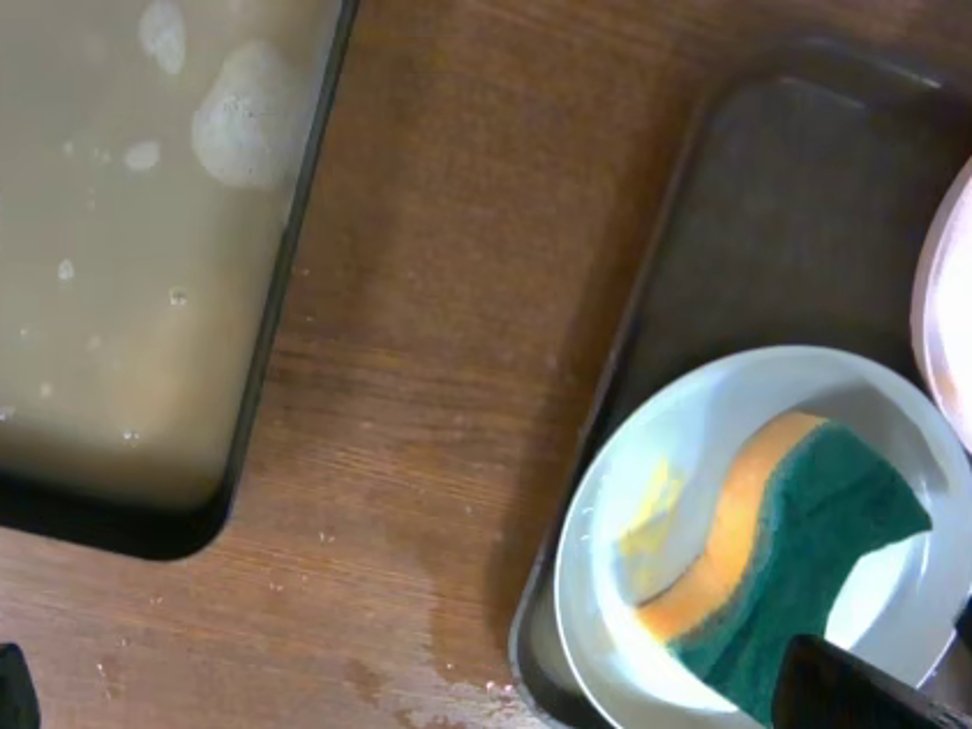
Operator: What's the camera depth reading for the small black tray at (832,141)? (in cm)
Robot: 30.4 cm.
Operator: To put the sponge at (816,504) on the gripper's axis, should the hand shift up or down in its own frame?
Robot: Down.
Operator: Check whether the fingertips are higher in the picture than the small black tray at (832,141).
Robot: No.
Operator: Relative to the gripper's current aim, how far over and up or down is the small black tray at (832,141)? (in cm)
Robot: Right: 17.2 cm / up: 4.0 cm.
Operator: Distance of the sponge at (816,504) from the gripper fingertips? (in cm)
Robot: 25.8 cm.
